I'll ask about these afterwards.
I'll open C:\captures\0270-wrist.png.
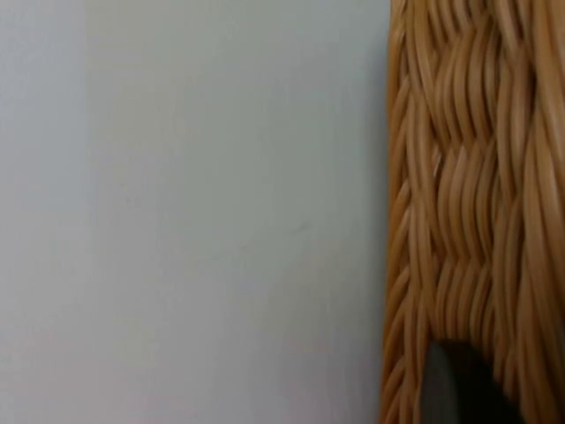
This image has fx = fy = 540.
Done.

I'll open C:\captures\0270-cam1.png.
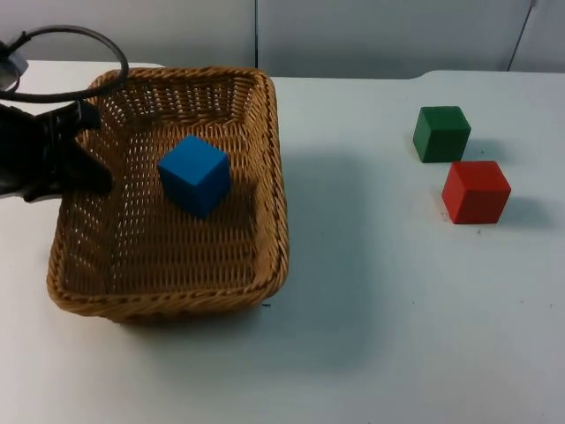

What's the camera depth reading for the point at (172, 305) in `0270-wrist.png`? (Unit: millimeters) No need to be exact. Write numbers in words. One hundred forty-two millimetres.
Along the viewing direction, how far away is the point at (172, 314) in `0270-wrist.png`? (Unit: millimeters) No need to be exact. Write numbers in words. One hundred forty-two millimetres.
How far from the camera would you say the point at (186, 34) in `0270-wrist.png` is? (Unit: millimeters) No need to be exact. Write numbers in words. One hundred fifty-three millimetres.
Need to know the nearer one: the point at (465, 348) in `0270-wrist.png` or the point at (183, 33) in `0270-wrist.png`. The point at (465, 348) in `0270-wrist.png`.
